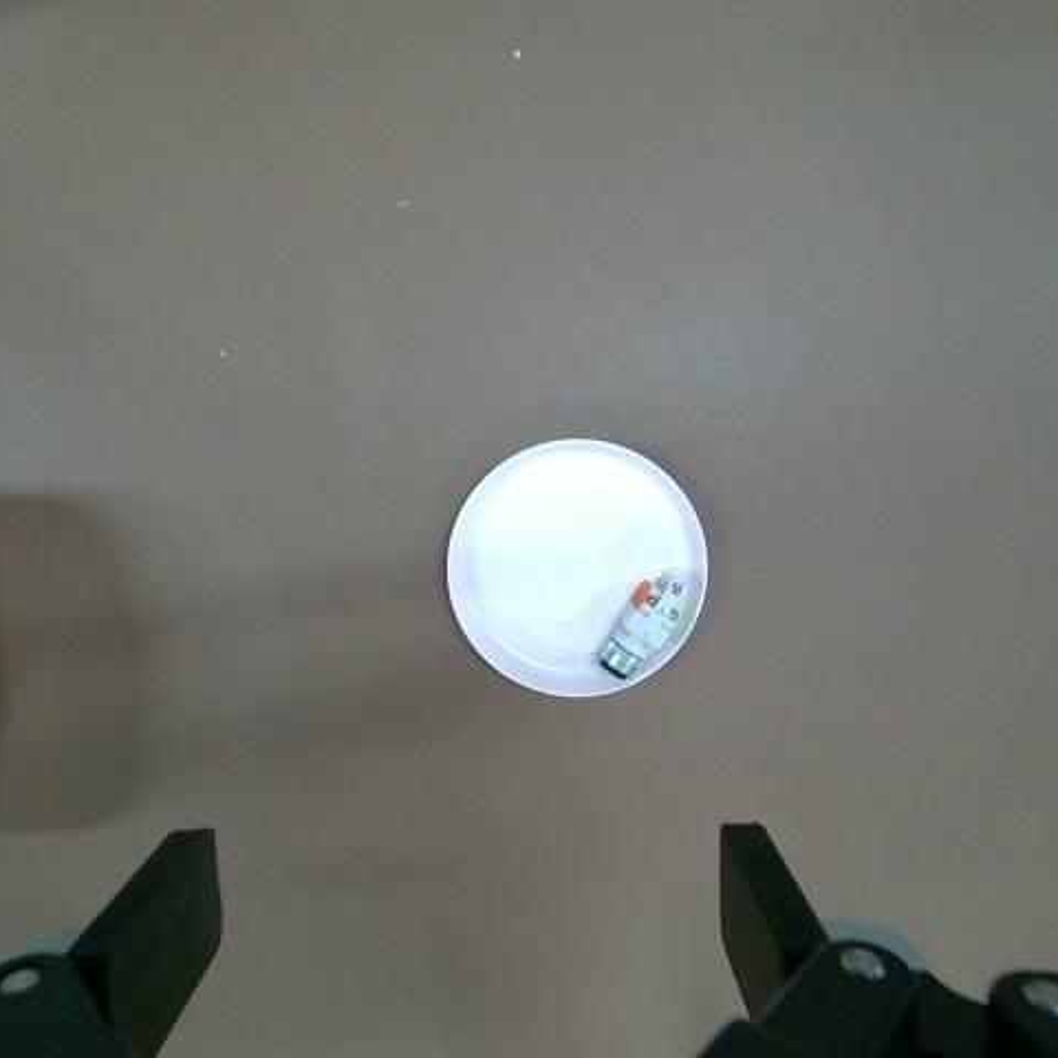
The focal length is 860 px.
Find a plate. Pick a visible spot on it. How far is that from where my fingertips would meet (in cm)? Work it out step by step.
Where the fingertips would meet: at (469, 843), depth ≈ 16.4 cm
Plate: at (571, 523), depth ≈ 61.7 cm
Forward = object depth - fingertip depth = 61.7 - 16.4 = 45.3 cm
Right of the fingertips ≈ 4.4 cm
Down from the fingertips ≈ -6.6 cm
Distance = √(forward² + right² + down²) = √(45.3² + 4.4² + (-6.6)²) = 46.0 cm
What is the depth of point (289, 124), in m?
0.596
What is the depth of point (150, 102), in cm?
59.7
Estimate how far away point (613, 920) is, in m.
0.649
